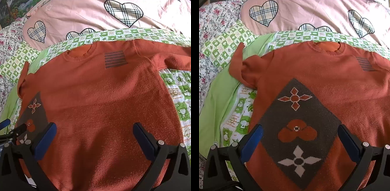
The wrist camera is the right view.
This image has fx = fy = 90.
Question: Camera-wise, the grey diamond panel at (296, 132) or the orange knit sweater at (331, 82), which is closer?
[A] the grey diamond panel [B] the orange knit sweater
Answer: [A] the grey diamond panel

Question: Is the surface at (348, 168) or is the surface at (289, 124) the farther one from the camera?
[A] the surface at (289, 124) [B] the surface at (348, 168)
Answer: [A] the surface at (289, 124)

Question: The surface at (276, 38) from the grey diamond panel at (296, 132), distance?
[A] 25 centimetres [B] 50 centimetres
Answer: [B] 50 centimetres

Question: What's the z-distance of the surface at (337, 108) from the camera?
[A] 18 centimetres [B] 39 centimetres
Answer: [A] 18 centimetres

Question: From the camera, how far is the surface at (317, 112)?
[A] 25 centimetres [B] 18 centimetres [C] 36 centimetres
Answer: [B] 18 centimetres

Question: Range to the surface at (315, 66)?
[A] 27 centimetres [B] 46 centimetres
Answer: [A] 27 centimetres

